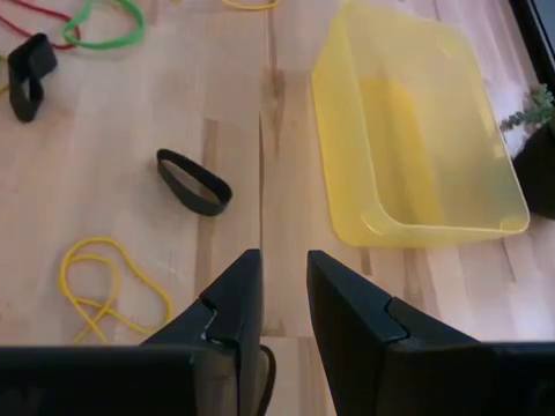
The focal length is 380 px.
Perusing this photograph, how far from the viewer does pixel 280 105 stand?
0.311 meters

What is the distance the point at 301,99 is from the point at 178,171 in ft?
0.422

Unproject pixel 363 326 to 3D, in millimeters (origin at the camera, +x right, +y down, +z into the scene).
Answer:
(16, 22, 70)

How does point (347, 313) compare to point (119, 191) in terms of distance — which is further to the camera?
point (119, 191)

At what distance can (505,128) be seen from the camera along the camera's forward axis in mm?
412

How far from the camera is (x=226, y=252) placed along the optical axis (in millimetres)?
248

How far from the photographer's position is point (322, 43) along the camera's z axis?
0.357m

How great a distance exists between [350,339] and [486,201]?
0.262m

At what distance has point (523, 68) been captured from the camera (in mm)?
469

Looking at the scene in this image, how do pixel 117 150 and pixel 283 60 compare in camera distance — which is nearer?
pixel 117 150

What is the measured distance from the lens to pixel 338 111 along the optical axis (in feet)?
0.915

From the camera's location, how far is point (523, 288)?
0.334 metres

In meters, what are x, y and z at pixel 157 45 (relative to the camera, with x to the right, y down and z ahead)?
(-0.094, -0.128, 0.289)

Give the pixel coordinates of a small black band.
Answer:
[192,183]

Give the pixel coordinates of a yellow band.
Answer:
[103, 277]

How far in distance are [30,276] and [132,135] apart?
109 millimetres

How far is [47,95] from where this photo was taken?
24.2 centimetres

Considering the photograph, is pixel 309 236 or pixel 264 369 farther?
pixel 309 236

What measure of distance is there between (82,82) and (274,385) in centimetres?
23.9
